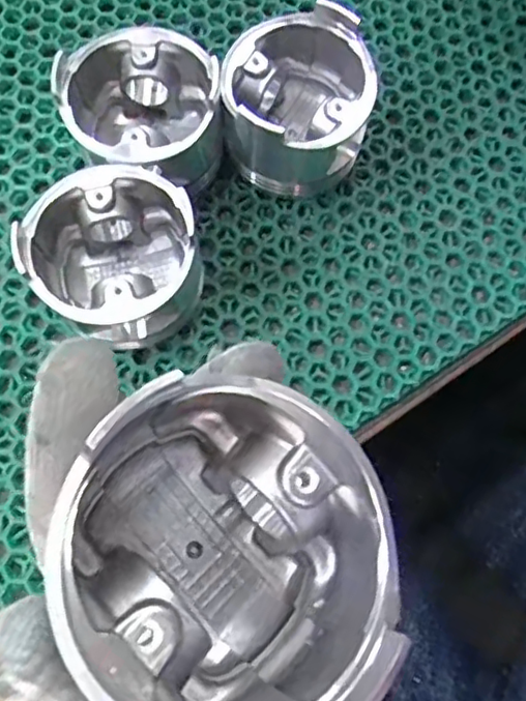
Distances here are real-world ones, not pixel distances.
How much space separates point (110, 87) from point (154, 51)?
0.032 metres

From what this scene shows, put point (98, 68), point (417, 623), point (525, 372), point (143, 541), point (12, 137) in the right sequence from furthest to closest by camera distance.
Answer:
point (525, 372) → point (417, 623) → point (12, 137) → point (98, 68) → point (143, 541)

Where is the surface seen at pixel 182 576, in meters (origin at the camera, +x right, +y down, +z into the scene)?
(-0.020, 0.057, 0.166)

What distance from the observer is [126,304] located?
258 mm

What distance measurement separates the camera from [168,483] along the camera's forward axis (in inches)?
6.72

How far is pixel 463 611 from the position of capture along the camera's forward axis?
35.6cm

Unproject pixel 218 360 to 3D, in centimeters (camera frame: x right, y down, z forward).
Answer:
(-1.2, 0.3, 17.5)

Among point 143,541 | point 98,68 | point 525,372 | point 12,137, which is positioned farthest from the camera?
point 525,372

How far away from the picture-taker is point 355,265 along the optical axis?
31.3 centimetres

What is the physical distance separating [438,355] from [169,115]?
0.590ft

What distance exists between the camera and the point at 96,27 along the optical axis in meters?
0.342

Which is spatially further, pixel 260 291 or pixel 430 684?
pixel 430 684

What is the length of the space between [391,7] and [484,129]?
89 millimetres

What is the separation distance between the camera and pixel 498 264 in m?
0.315

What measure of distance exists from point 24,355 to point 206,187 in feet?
0.394

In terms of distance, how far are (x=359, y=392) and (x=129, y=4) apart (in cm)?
24.8

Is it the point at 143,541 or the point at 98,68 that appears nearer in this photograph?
the point at 143,541

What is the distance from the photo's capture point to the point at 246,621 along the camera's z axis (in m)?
0.165

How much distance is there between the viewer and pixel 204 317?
308 millimetres

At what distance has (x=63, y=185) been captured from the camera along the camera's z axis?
26.8 cm

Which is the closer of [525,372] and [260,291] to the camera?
[260,291]

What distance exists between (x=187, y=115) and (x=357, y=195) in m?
0.096

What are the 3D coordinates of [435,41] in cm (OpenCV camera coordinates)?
(9.6, -17.2, 34.3)
